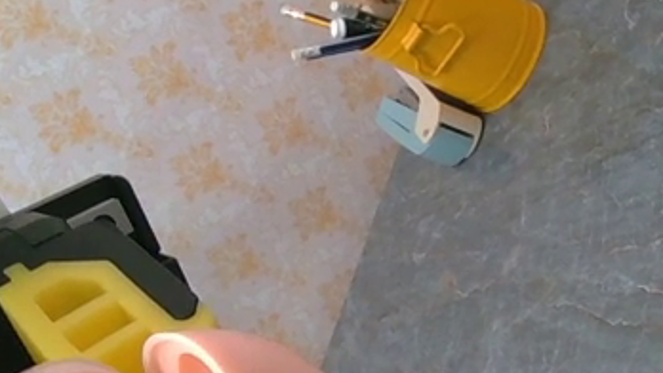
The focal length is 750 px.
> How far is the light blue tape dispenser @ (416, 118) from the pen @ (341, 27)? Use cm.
10.8 cm
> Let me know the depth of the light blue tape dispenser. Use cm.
61.3 cm
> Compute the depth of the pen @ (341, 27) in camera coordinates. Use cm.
53.4 cm
